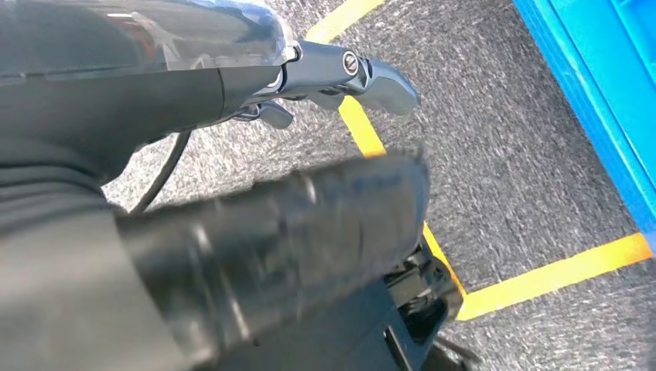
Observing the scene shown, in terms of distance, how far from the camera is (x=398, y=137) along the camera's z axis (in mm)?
306

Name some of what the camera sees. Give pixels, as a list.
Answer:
- floor [527, 193]
